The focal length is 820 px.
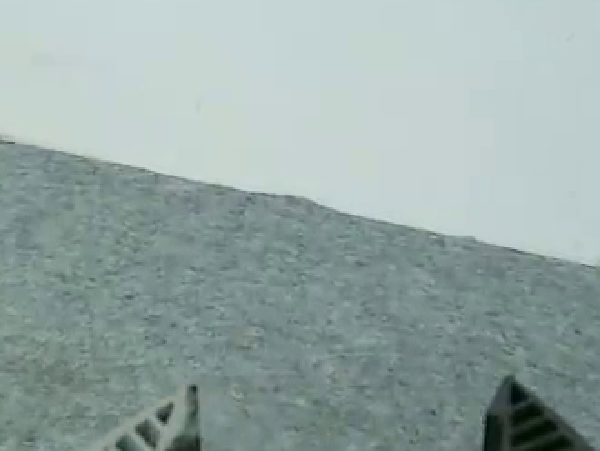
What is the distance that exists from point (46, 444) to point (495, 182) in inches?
9.70

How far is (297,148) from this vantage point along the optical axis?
0.419m

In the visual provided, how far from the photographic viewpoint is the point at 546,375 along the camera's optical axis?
1.105 ft

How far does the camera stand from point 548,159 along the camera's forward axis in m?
0.401

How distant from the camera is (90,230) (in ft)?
1.221

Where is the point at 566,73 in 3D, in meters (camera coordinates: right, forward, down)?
(0.121, 0.379, -0.069)

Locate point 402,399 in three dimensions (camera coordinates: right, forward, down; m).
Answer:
(0.040, 0.317, 0.068)

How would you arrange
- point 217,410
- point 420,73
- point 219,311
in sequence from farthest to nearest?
point 420,73
point 219,311
point 217,410

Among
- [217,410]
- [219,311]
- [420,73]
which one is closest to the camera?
[217,410]

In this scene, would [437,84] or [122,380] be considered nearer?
[122,380]

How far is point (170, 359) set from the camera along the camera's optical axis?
1.039 ft

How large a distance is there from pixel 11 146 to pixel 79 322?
5.38 inches

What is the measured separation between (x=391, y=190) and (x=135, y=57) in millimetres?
144

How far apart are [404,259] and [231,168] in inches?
4.15

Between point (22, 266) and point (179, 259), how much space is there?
6.6 centimetres

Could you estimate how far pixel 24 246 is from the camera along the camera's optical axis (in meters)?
0.358

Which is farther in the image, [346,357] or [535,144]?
[535,144]

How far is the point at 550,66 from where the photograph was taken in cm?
37.9

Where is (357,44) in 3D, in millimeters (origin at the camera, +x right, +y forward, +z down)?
(27, 389, -84)

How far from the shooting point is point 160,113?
0.421 m

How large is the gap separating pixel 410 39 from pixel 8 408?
0.775 ft

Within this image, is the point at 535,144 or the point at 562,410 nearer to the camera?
the point at 562,410

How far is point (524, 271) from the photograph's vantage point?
1.276 ft
